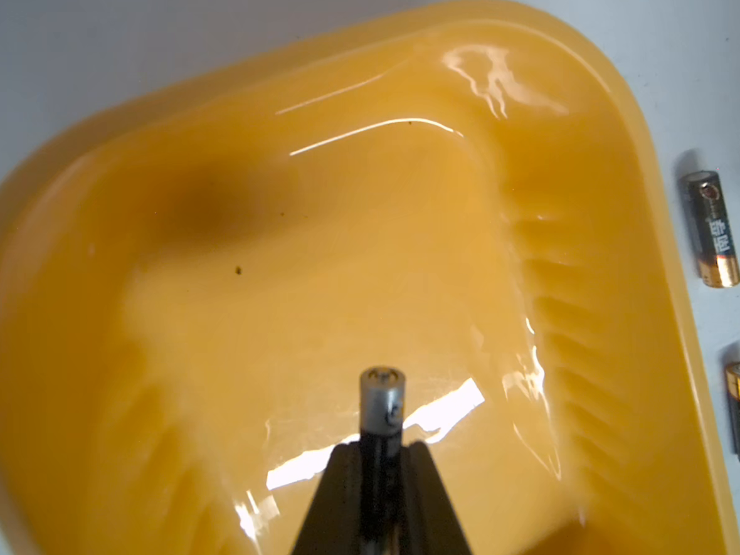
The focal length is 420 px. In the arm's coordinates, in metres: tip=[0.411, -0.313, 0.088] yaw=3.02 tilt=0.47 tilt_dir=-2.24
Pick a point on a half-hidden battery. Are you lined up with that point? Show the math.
Half-hidden battery: at (380, 401)
Spot straight below the gripper: (383, 459)
Gap right in the picture ≈ -0.003 m
Gap up in the picture ≈ 0.017 m
Picture right, in the arm's axes = (cos(yaw), sin(yaw)) = (cos(3.02), sin(3.02)) = (-0.993, 0.121)
Picture up, in the arm's axes = (-sin(yaw), cos(yaw)) = (-0.121, -0.993)
Move = gap right × picture right + gap up × picture up = -0.003 × (-0.993, 0.121) + 0.017 × (-0.121, -0.993) = (0.001, -0.017) m
Goal = tip + move = (0.411, -0.313) + (0.001, -0.017) = (0.412, -0.330) m
Distance to move = √(0.001² + (-0.017)²) = 0.017 m
Lined up (within 0.02 m)? 0.017 < 0.02, so yes
